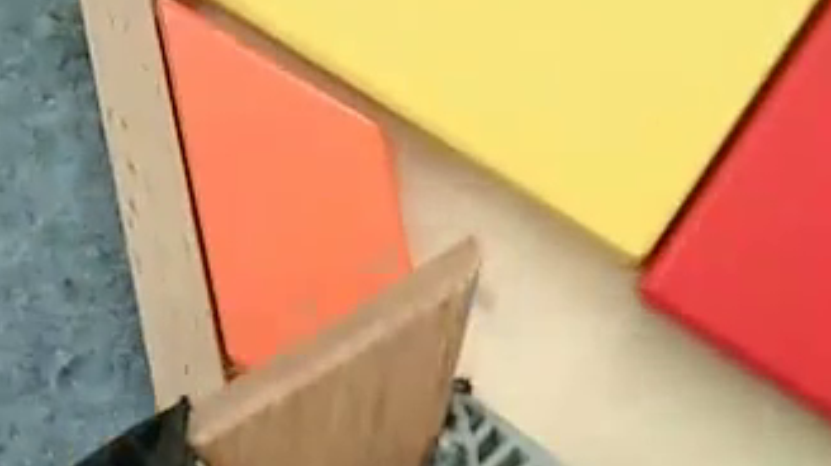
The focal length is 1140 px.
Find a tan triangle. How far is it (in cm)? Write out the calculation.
Location: (317, 439)
Edge pixels: (212, 397), (428, 453)
Size in the image = sqrt((428 - 212)**2 + (453 - 397)**2) = 223 px
Actual size ~ 2.3 cm
Distance = focal length * actual size / size in the image = 1140 * 2.3 / 223 = 11.8 cm
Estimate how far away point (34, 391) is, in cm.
16.0
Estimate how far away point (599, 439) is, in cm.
14.7
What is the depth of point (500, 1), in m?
0.144
